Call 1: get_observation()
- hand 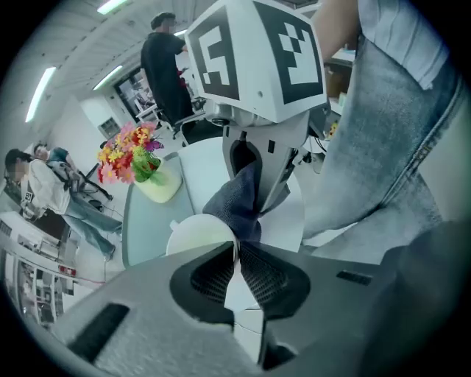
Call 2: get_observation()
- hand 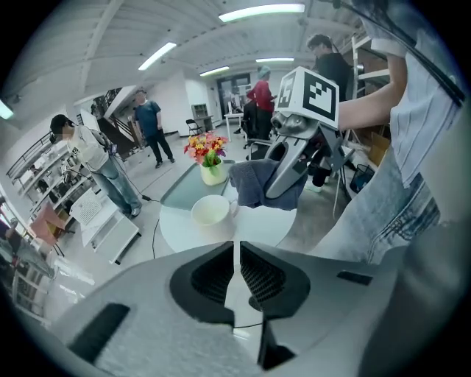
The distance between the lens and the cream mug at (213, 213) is 0.26 m.
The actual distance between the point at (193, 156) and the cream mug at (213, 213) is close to 0.18 m.
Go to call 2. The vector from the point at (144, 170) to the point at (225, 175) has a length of 2.89 m.
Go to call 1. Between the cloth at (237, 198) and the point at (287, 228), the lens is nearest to the cloth at (237, 198).
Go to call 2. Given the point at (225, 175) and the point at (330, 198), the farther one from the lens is the point at (330, 198).
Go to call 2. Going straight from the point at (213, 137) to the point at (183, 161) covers 2.31 m.
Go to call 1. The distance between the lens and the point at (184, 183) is 0.27 m.
